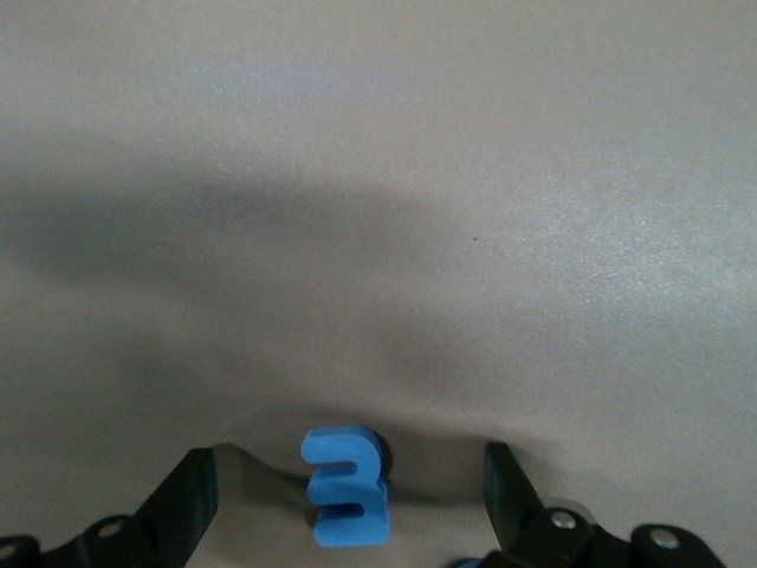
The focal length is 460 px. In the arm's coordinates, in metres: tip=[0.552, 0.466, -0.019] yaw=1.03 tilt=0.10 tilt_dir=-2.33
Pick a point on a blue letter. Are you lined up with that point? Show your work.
Blue letter: pixel (345, 488)
Spot straight below the gripper: (350, 452)
Error right in the picture ≈ 0.002 m
Error up in the picture ≈ -0.001 m
Picture right, in the arm's axes = (cos(yaw), sin(yaw)) = (cos(1.03), sin(1.03)) = (0.515, 0.857)
Picture up, in the arm's axes = (-sin(yaw), cos(yaw)) = (-0.857, 0.515)
Move = error right · picture right + error up · picture up = 0.002 · (0.515, 0.857) + (-0.001) · (-0.857, 0.515) = (0.002, 0.001) m
Target = tip + move = (0.552, 0.466) + (0.002, 0.001) = (0.554, 0.467) m
Length of the move = √(0.002² + 0.001²) = 0.002 m
Lined up (within 0.02 m)? 0.002 < 0.02, so yes
